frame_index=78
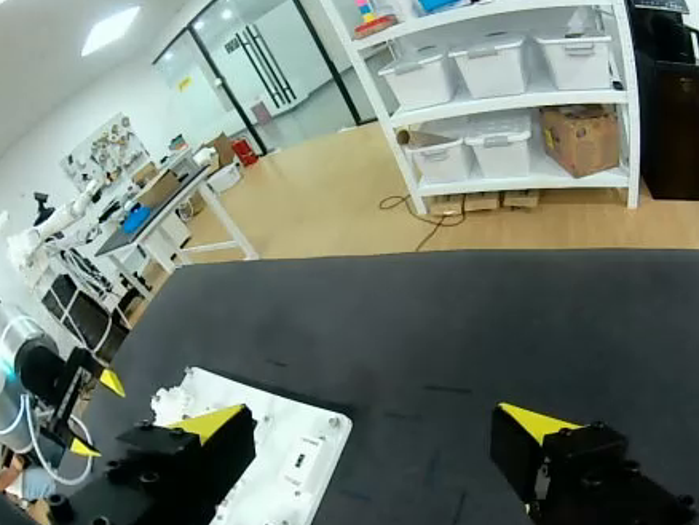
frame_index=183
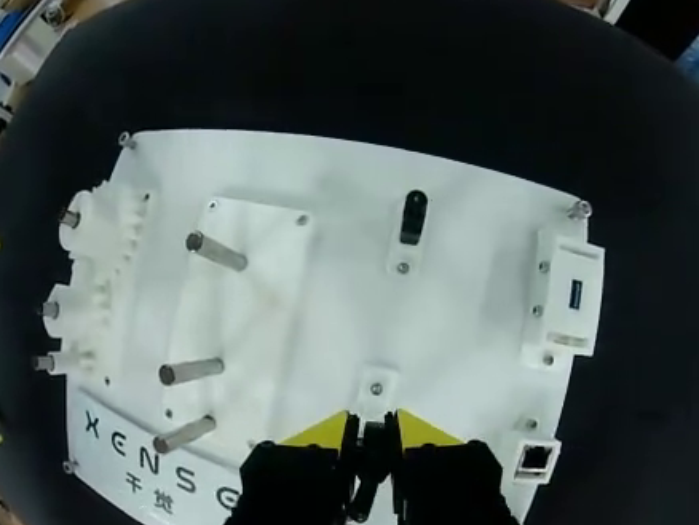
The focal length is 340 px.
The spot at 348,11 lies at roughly 19.6 cm from the camera.
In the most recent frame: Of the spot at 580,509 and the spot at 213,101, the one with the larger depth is the spot at 213,101.
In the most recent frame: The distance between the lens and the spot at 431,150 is 16.4 cm.
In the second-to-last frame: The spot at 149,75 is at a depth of 323.0 cm.
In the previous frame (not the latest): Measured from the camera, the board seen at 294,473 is 24.8 cm away.
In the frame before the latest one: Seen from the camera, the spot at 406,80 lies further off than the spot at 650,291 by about 109.2 cm.
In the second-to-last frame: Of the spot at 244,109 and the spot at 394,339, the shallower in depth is the spot at 394,339.
